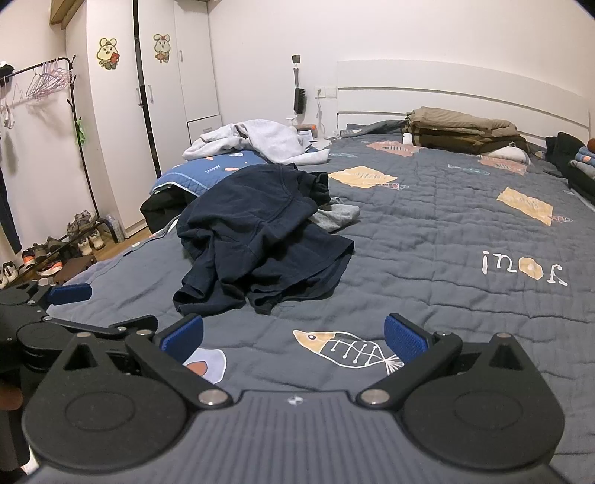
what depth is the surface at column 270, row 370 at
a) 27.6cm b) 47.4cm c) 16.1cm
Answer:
a
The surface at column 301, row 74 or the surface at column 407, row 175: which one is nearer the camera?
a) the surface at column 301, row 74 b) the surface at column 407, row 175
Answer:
b
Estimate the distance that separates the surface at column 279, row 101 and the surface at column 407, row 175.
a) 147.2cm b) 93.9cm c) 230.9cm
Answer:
a
